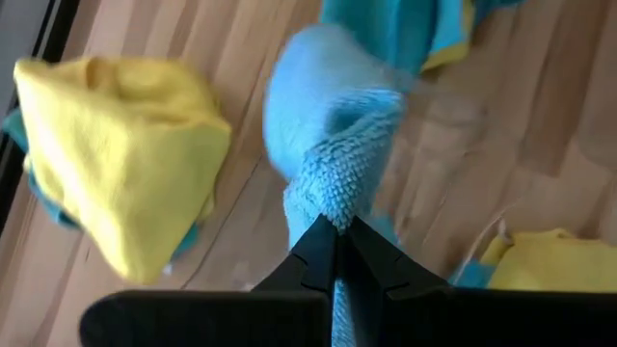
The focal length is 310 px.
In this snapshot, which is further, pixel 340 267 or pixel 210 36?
pixel 210 36

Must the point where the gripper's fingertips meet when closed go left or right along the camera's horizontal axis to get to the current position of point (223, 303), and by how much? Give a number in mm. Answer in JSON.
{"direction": "left", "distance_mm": 20}

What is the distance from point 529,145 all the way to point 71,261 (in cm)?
49.1

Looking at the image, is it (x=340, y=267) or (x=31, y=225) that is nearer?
(x=340, y=267)

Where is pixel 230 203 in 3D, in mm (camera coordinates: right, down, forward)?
(-83, 29, 325)

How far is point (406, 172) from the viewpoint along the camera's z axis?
308 millimetres

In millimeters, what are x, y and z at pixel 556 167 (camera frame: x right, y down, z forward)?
(233, -9, 292)

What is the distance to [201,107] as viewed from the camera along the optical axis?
0.981ft

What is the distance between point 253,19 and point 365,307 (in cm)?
33.9

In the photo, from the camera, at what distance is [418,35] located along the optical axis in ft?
0.813

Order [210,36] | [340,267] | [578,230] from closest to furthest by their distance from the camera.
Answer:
[340,267] < [578,230] < [210,36]

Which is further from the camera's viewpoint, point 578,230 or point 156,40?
point 156,40

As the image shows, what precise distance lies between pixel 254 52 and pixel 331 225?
0.287m

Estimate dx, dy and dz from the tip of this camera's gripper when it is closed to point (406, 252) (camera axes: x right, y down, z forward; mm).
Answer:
(83, 55, 194)

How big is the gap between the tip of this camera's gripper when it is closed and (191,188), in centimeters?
20.3

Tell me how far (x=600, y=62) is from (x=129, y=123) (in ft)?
1.391

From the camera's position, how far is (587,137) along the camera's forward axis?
0.291 meters

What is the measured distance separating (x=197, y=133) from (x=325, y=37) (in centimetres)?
16.1

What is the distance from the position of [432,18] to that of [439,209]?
169mm

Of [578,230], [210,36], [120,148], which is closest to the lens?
[120,148]

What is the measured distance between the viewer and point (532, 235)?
11.09 inches

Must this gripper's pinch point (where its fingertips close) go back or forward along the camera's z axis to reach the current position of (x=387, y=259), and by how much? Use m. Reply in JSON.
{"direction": "back", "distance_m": 0.038}

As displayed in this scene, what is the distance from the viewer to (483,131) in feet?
0.991

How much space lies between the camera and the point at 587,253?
0.259 m

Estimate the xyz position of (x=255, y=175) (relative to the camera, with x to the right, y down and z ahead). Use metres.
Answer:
(-0.057, 0.000, 0.324)

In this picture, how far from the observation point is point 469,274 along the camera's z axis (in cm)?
28.7

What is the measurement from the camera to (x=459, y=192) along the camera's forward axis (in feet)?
0.987
